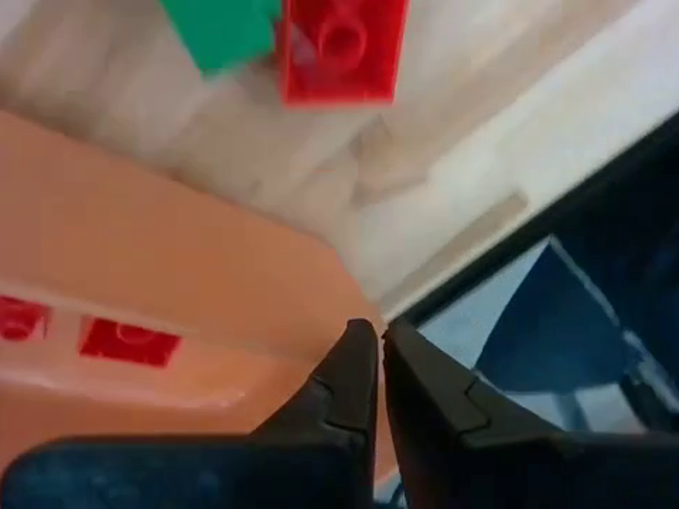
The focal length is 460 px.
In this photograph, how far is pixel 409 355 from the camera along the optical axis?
8.4 centimetres

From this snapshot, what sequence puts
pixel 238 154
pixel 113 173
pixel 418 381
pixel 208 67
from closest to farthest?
1. pixel 418 381
2. pixel 208 67
3. pixel 113 173
4. pixel 238 154

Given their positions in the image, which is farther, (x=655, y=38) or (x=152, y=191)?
(x=655, y=38)

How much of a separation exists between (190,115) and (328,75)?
0.158 feet

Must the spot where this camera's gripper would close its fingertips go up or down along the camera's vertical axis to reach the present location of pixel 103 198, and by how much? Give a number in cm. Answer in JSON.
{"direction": "up", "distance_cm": 3.4}

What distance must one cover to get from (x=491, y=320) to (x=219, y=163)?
18.0 cm

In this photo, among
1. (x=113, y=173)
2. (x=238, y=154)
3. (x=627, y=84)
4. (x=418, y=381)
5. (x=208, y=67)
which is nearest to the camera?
(x=418, y=381)

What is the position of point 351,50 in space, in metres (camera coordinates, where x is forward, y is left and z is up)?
(0.117, -0.003, 0.052)

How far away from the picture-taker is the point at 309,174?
16.6cm

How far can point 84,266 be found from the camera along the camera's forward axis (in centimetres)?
9.6

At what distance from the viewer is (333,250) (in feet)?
0.615

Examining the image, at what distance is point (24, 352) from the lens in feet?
0.596

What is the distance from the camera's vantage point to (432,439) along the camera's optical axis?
0.218 ft

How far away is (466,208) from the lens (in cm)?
19.9

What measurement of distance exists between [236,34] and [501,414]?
0.302ft

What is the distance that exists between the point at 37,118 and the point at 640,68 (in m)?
0.208

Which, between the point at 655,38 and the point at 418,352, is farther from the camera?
the point at 655,38

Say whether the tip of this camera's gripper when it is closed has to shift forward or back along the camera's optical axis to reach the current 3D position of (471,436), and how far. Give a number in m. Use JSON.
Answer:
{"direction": "back", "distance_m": 0.053}

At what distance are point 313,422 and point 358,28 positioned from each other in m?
0.095

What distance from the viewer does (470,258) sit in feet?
0.725

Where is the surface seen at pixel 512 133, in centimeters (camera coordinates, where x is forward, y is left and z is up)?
(17.9, -6.8, 4.7)

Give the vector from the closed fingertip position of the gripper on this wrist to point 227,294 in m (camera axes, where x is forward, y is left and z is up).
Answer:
(0.008, 0.039, 0.010)

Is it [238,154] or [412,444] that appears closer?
[412,444]

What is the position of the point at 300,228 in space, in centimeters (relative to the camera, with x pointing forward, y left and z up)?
(18.1, 1.5, 1.0)

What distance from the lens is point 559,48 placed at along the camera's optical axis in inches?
6.30

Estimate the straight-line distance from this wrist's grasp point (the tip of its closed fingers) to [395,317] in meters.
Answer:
0.130

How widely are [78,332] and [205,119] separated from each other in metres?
0.102
